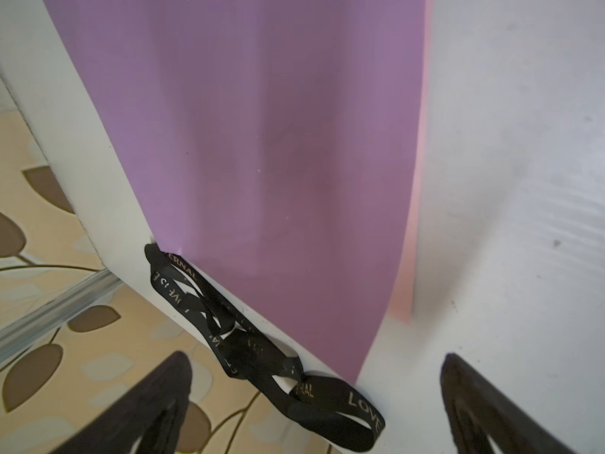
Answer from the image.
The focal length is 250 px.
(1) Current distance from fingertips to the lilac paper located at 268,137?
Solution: 12 centimetres
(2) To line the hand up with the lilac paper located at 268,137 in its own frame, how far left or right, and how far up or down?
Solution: left: 3 centimetres, then up: 7 centimetres
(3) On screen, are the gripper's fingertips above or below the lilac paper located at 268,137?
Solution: below
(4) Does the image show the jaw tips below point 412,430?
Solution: no
